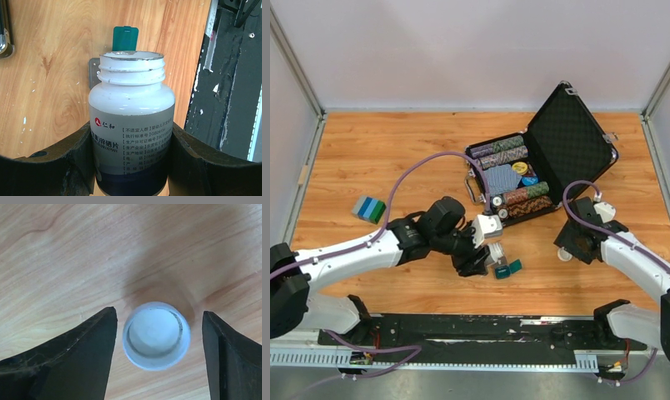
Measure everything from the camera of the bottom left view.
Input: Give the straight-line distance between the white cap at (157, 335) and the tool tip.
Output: 0.5in.
